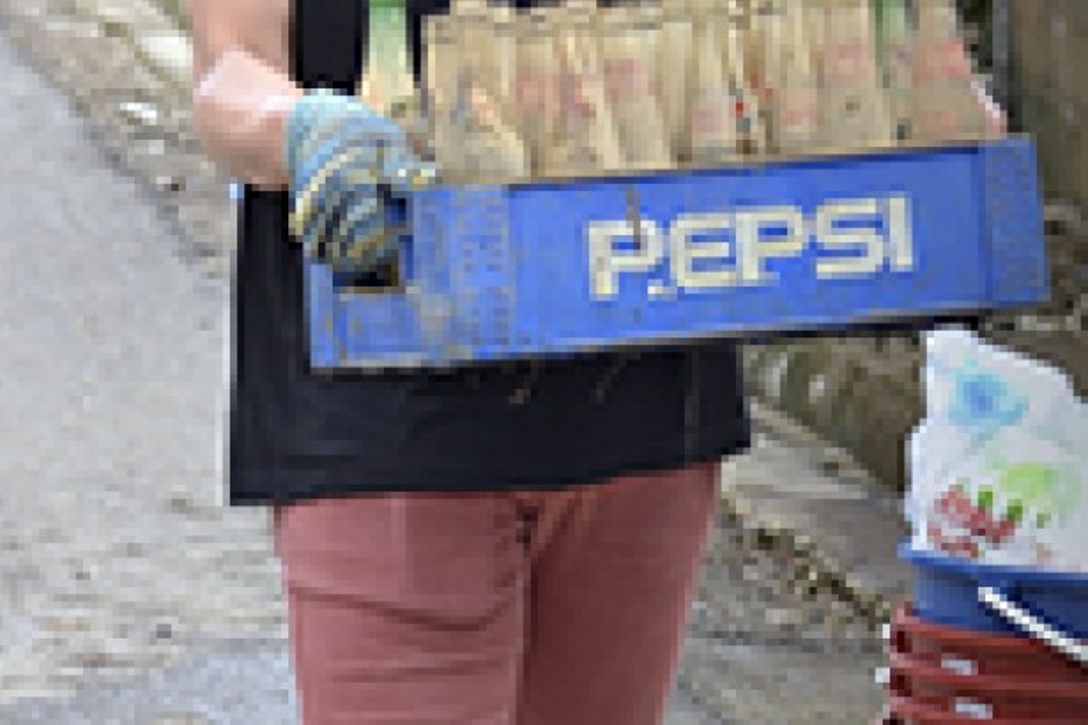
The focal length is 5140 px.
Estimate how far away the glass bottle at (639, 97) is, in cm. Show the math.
Edges: (624, 4), (641, 169)
True size ≈ 15.6 cm
Size in pixels = √((641 − 624)² + (169 − 4)²) = 166 px
Depth = focal length × true size / size in pixels = 5140 × 15.6 / 166 = 483.0 cm
